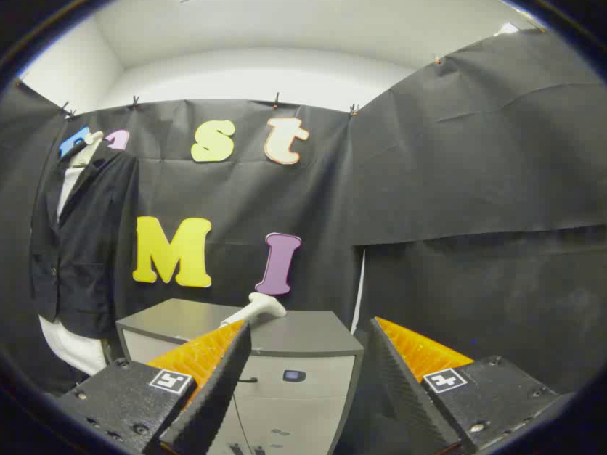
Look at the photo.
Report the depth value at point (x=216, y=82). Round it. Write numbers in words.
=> one hundred eleven centimetres
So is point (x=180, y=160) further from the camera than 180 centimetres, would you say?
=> no
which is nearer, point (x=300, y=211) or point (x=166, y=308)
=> point (x=166, y=308)
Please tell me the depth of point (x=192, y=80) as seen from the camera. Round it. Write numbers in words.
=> one hundred twelve centimetres
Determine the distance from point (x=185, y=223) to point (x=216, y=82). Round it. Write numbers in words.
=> one hundred six centimetres
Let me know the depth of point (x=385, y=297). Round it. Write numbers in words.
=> seventy-eight centimetres
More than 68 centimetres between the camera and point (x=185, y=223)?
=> yes
